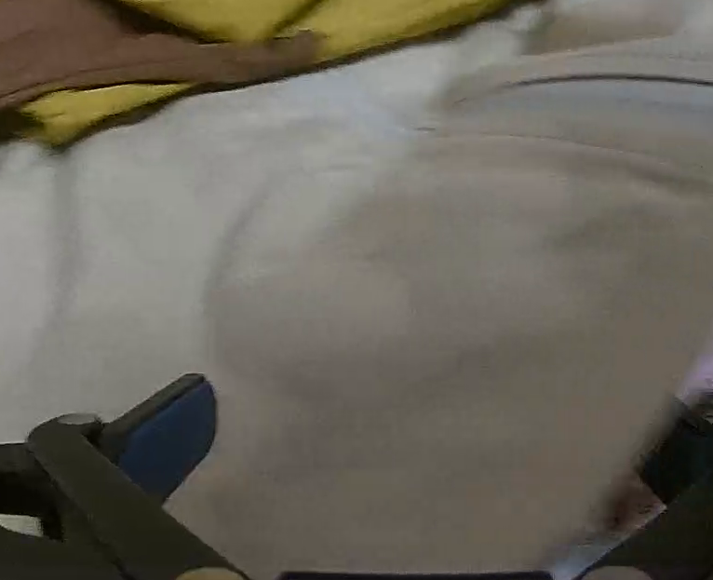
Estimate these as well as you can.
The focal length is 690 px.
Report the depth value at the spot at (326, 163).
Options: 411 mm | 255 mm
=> 255 mm
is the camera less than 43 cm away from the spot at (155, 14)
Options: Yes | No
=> Yes
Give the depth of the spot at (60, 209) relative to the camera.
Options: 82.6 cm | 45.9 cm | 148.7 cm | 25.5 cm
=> 25.5 cm
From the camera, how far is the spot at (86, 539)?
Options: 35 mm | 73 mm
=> 73 mm
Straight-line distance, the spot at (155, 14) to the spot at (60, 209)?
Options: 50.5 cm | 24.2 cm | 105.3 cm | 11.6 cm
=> 11.6 cm
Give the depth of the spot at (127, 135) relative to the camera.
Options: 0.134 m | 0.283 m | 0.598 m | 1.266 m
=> 0.283 m
